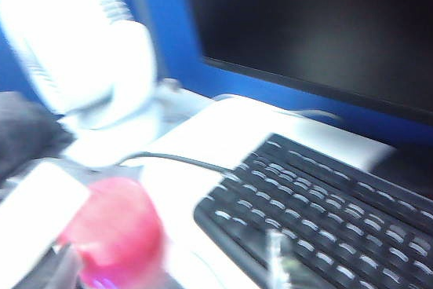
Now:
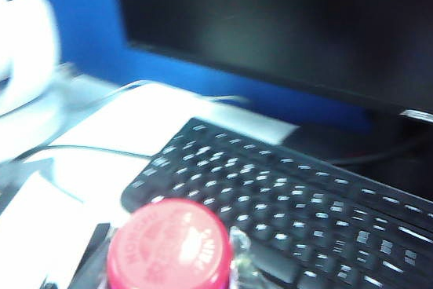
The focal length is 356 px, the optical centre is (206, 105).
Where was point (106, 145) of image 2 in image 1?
[188, 156]
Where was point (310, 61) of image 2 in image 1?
[375, 76]
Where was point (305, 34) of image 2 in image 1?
[366, 46]
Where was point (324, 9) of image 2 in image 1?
[384, 19]
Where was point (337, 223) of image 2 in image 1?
[414, 264]
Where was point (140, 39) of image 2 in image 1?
[212, 56]
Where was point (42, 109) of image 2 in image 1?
[141, 120]
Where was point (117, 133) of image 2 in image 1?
[199, 144]
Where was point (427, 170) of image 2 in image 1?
out of view
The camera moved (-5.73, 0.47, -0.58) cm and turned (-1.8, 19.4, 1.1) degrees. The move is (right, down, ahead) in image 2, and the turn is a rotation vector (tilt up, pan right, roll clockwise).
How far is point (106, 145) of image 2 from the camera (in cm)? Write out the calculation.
Same point in image 1: (188, 156)
Lens distortion: small
Corrected for the turn = (188, 156) rotated by (1.8, -19.4, -1.1) degrees = (61, 150)
Parallax in x = 61 − 106 = -45 px
Pixels from centre = 61 − 206 = -145 px
Depth = (focal length × move right − pixels from centre × move ahead) / parallax = (356 × (-5.73) − (-145) × (-0.58)) / (-45) = (-2039.88 − 84.1) / (-45) = -2123.98 / (-45) = 47.2 cm
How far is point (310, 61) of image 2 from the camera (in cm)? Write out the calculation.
Same point in image 1: (375, 76)
Lens distortion: small
Corrected for the turn = (375, 76) rotated by (1.8, -19.4, -1.1) degrees = (243, 66)
Parallax in x = 243 − 310 = -67 px
Pixels from centre = 243 − 206 = 37 px
Depth = (focal length × move right − pixels from centre × move ahead) / parallax = (356 × (-5.73) − 37 × (-0.58)) / (-67) = (-2039.88 − (-21.46)) / (-67) = -2018.42 / (-67) = 30.1 cm
